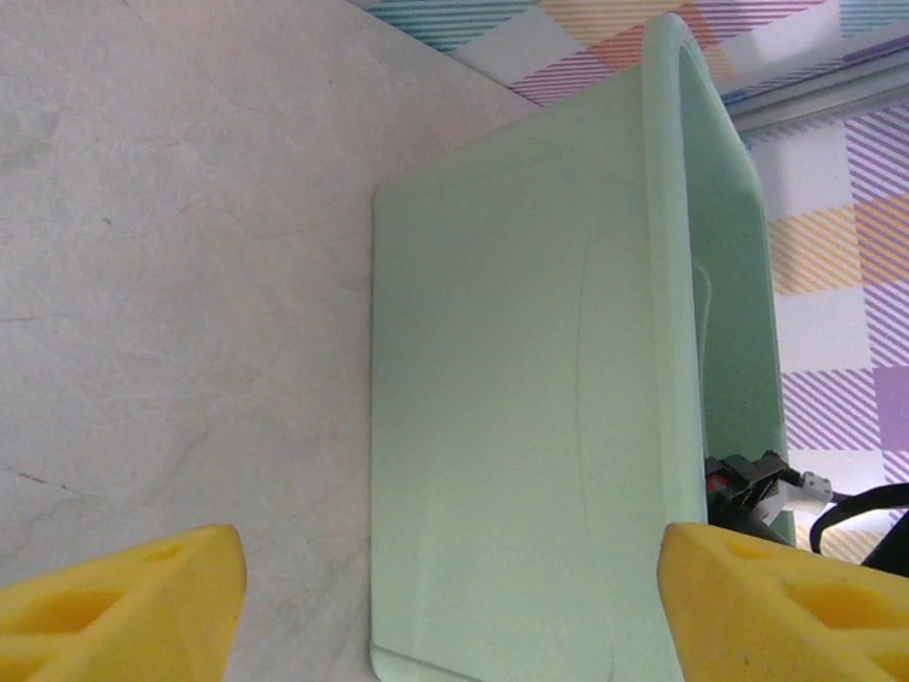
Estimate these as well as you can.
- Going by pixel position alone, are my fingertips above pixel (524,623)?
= yes
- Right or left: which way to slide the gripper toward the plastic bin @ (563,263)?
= right
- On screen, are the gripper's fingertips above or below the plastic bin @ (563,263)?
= below
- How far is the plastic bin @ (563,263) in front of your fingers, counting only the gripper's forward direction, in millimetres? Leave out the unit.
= 174
